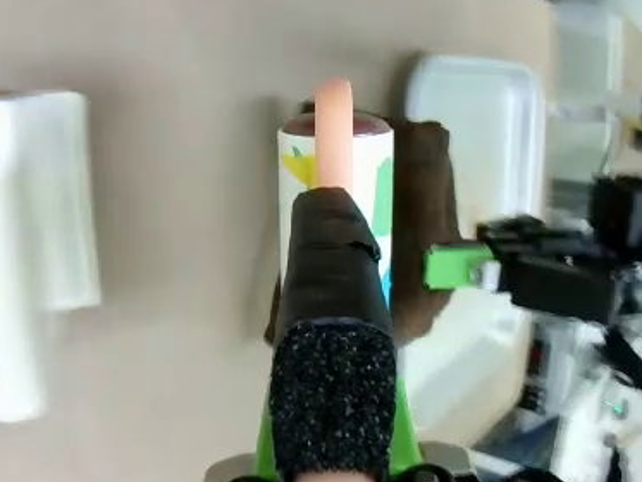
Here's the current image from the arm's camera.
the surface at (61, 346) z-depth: 12 inches
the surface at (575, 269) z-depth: 12 inches
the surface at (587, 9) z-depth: 122 inches
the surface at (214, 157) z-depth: 15 inches
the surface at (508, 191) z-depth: 30 inches
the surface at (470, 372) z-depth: 28 inches
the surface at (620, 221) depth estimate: 13 inches
